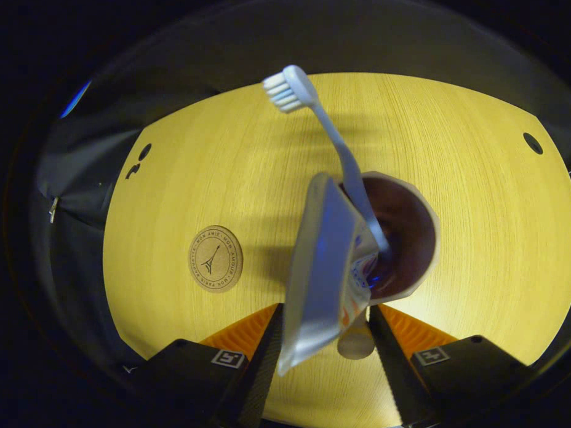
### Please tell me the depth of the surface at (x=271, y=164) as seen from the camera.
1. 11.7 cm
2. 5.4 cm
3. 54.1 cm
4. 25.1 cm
4

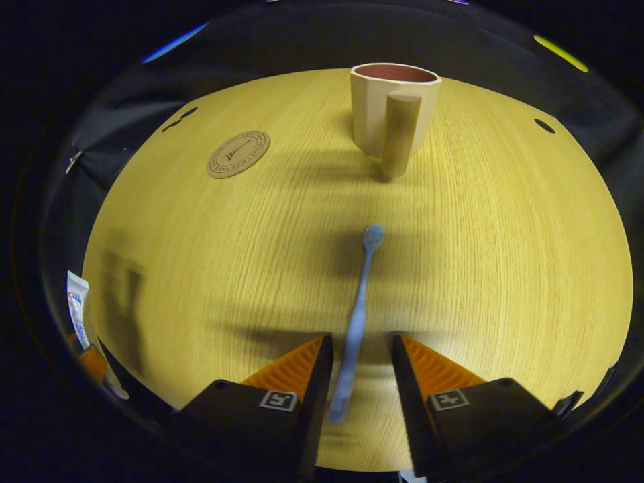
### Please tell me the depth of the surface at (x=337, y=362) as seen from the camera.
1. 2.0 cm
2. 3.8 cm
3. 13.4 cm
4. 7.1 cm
3

